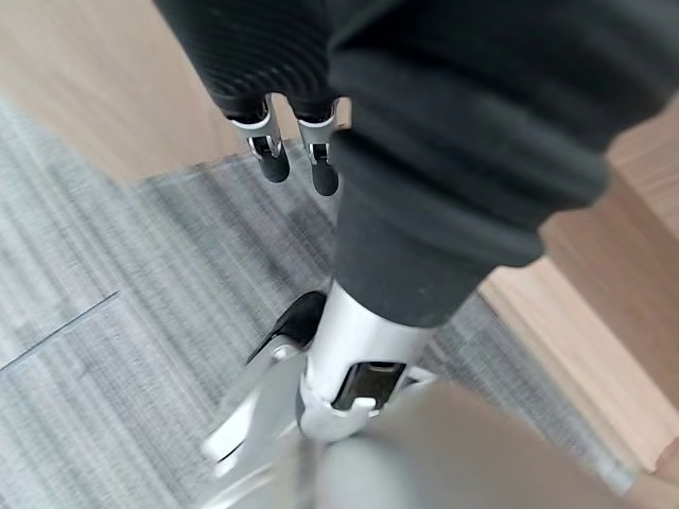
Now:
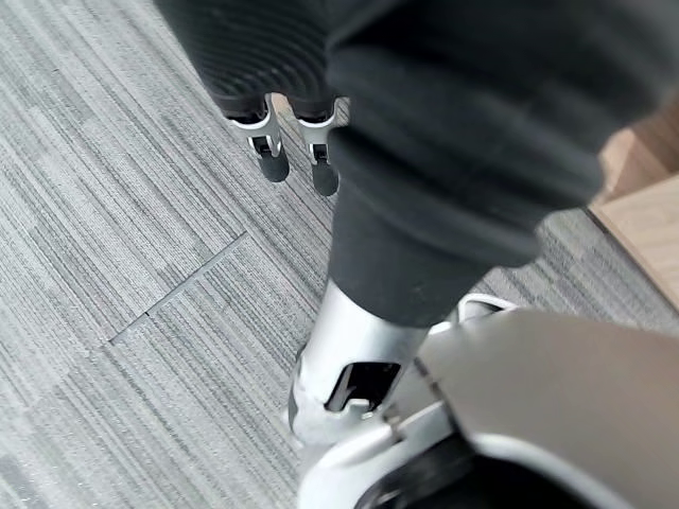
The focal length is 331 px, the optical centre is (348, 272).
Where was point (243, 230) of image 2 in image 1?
[116, 289]
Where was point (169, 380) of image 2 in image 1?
[11, 452]
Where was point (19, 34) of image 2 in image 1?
out of view
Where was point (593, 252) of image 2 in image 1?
[483, 335]
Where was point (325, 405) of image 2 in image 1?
on the gripper
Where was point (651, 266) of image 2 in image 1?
[540, 353]
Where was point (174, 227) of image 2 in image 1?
[41, 281]
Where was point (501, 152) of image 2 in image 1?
on the gripper
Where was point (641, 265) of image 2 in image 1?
[531, 350]
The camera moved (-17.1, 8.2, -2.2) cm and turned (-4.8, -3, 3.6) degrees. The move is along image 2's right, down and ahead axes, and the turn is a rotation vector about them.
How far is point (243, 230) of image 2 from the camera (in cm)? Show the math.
In image 1: (116, 289)
Lens distortion: small
With the camera's turn undone = (116, 289) rotated by (4.8, 3, -3.6) degrees = (142, 275)
Disparity in x = 142 − 243 = -101 px
Pixels from centre = 142 − 348 = -206 px
Depth = (focal length × move right − pixels from centre × move ahead) ÷ disparity = (331 × (-17.1) − (-206) × (-2.2)) ÷ (-101) = (-5660.1 − 453.2) ÷ (-101) = -6113.3 ÷ (-101) = 60.5 cm
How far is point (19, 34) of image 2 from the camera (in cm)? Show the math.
In image 1: out of view, so can't triangulate
Estimated depth ≈ 65.0 cm
